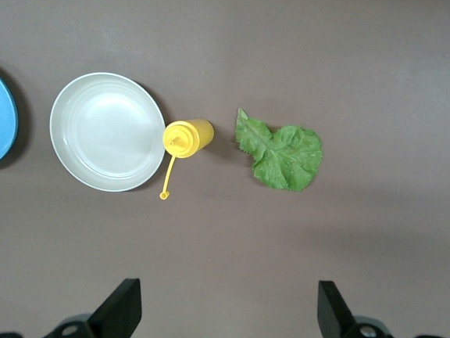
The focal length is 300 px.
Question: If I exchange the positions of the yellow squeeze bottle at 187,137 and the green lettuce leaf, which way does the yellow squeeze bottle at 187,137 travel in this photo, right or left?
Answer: right

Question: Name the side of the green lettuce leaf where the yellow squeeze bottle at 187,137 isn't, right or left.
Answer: right

